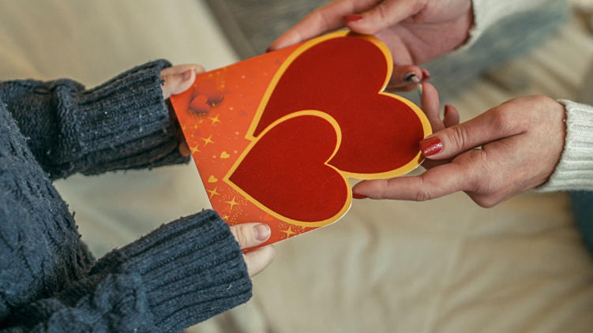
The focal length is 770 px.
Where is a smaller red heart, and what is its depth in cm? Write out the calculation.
Position in the image: (295, 170)
Edge pixels: (260, 137), (341, 213)
Apparent span = √((341 − 260)² + (213 − 137)²) = 111 px
Actual span ≈ 8.8 cm
Distance from the camera = focal length × actual span / apparent span = 770 × 8.8 / 111 = 61.0 cm
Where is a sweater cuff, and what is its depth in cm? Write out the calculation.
Position in the image: (183, 275)
Edge pixels: (147, 293), (238, 246)
Apparent span = √((238 − 147)² + (293 − 246)²) = 102 px
Actual span ≈ 7.8 cm
Distance from the camera = focal length × actual span / apparent span = 770 × 7.8 / 102 = 58.9 cm
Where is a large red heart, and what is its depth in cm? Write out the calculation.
Position in the image: (350, 103)
Edge pixels: (290, 59), (416, 160)
Apparent span = √((416 − 290)² + (160 − 59)²) = 161 px
Actual span ≈ 13.6 cm
Distance from the camera = focal length × actual span / apparent span = 770 × 13.6 / 161 = 65.0 cm
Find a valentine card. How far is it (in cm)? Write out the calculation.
Position in the image: (298, 130)
Edge pixels: (194, 161), (410, 102)
Apparent span = √((410 − 194)² + (161 − 102)²) = 224 px
Actual span ≈ 18.4 cm
Distance from the camera = focal length × actual span / apparent span = 770 × 18.4 / 224 = 63.2 cm
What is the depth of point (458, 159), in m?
0.611
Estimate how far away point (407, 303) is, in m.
0.779
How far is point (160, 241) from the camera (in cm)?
59.2
